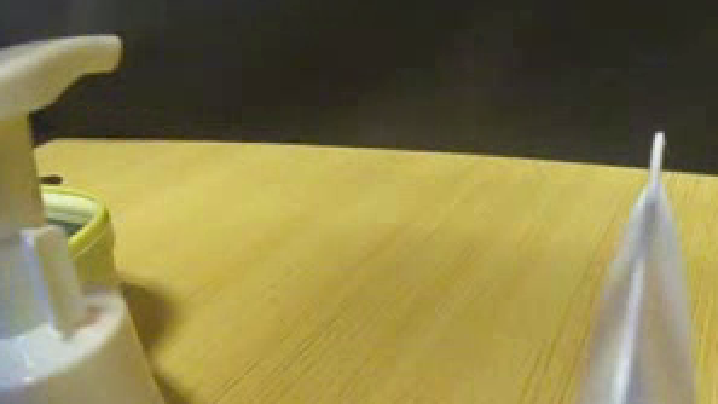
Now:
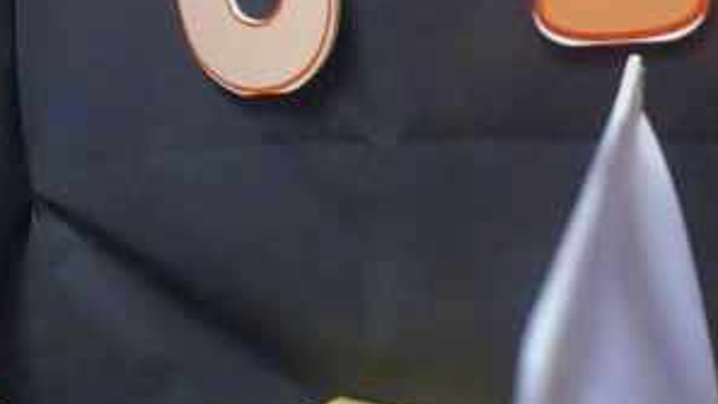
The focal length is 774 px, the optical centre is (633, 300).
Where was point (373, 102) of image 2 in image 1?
out of view
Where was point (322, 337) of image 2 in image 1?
hidden
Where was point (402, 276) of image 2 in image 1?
out of view
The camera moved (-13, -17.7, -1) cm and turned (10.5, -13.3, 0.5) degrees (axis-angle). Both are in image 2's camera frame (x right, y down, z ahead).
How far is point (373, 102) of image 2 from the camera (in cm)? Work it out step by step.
In image 1: out of view, so can't triangulate
Depth by eye: about 58.4 cm
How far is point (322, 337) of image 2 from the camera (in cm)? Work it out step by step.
In image 1: hidden, so can't triangulate
Depth by eye: about 72.8 cm
